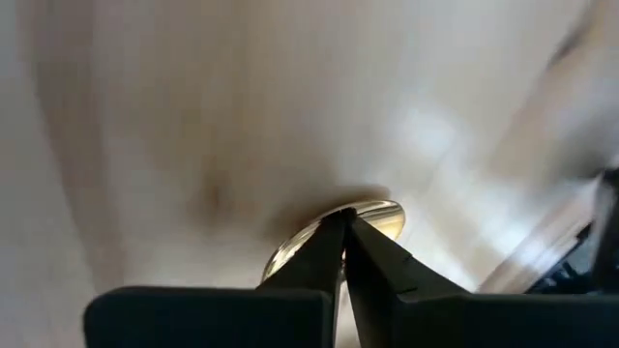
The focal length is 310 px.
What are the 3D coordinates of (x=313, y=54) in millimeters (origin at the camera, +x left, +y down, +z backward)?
(0, -28, -70)

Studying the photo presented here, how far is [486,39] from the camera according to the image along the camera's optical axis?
0.09 m

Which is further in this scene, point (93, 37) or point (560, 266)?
point (560, 266)

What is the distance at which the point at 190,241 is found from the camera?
9.1 cm

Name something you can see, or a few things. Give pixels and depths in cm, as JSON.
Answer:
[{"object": "gold spoon", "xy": [388, 219], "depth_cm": 12.3}]

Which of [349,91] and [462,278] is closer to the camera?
[349,91]

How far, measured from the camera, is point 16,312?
83 mm

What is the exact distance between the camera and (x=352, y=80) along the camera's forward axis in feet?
0.26

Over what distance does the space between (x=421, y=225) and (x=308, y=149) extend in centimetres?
7.7

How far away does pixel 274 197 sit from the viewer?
93 mm

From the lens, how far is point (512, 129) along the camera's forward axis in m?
0.12

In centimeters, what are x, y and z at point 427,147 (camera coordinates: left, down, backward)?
(-3.9, -1.0, -10.6)

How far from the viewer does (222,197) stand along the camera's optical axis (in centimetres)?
8.6

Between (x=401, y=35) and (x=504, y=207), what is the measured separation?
0.12m

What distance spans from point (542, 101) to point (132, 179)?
13.8 centimetres

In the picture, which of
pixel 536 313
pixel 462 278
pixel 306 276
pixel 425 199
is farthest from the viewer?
pixel 462 278

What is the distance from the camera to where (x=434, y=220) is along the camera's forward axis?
0.456ft

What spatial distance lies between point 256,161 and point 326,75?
0.03 meters
